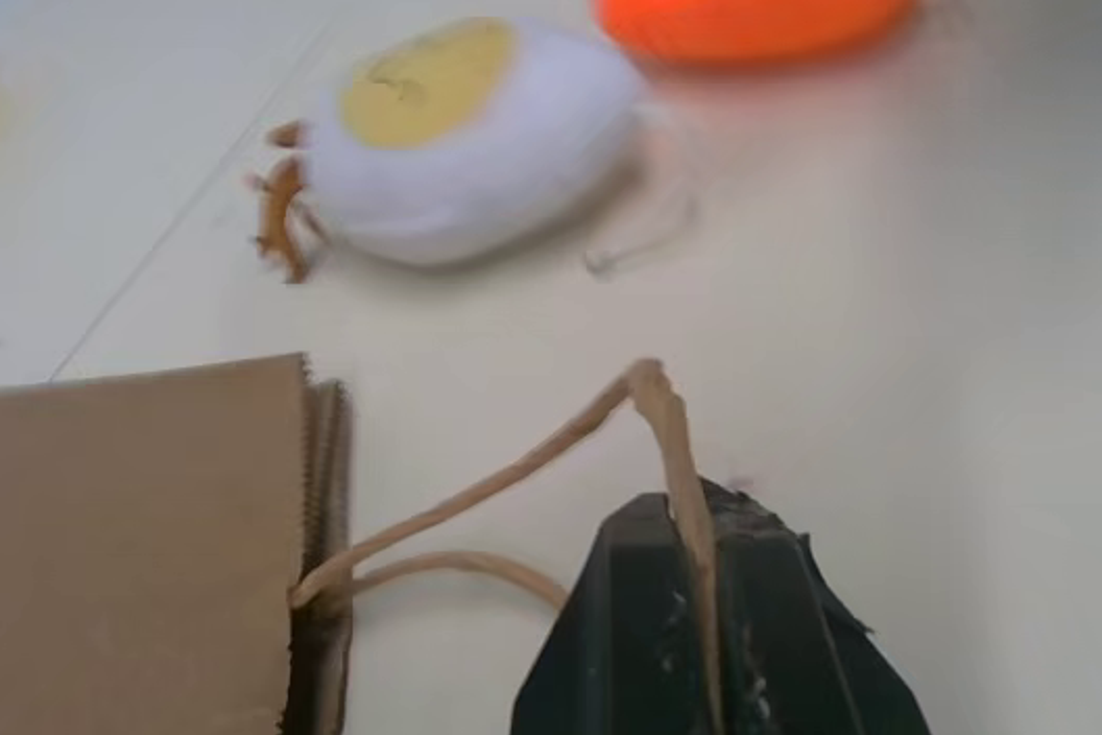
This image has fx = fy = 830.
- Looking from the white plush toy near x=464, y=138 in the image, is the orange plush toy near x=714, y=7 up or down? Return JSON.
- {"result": "up"}
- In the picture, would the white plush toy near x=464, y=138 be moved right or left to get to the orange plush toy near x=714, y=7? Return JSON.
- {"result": "right"}
